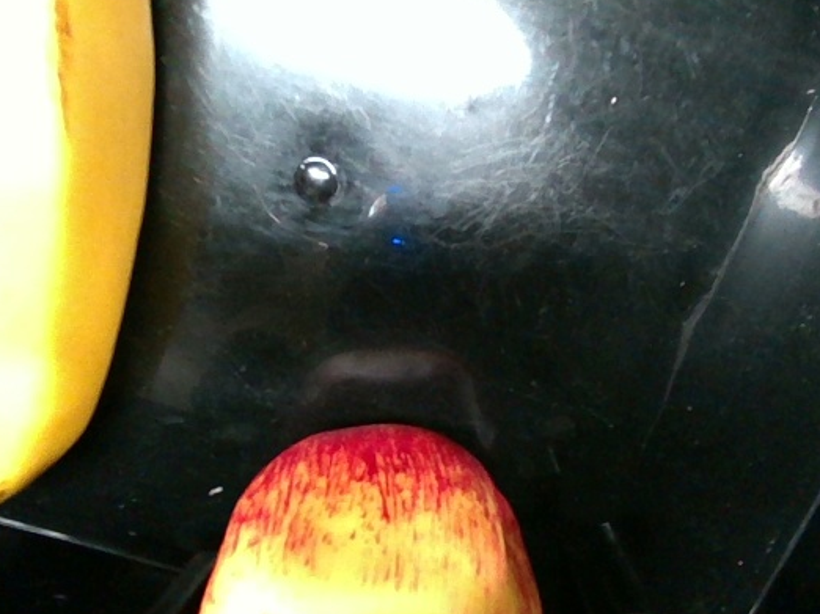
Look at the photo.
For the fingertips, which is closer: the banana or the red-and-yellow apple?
red-and-yellow apple

